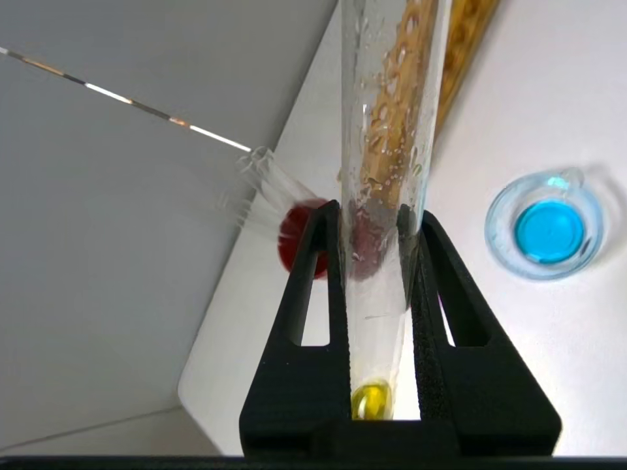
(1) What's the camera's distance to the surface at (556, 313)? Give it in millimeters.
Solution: about 353 millimeters
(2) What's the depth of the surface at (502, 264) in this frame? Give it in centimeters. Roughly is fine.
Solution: about 38 centimeters
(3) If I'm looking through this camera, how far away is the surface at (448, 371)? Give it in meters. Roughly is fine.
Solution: about 0.07 meters
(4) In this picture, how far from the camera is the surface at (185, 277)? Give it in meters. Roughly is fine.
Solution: about 0.58 meters
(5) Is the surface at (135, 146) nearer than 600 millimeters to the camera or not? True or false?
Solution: true
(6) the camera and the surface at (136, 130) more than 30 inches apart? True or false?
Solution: false
